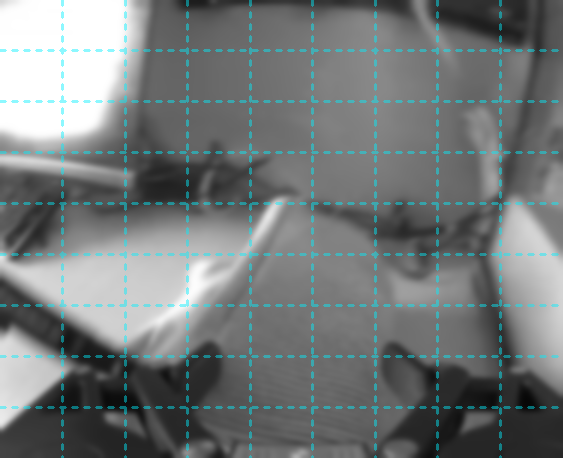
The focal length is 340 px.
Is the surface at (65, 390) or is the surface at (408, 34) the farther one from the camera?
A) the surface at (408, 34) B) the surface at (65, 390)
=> A
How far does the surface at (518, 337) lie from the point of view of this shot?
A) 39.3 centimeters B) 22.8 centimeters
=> B
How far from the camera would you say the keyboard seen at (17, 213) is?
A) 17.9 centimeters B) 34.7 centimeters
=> B
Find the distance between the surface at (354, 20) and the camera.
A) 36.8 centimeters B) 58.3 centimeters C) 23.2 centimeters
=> A
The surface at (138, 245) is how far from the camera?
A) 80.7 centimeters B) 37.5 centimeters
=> B
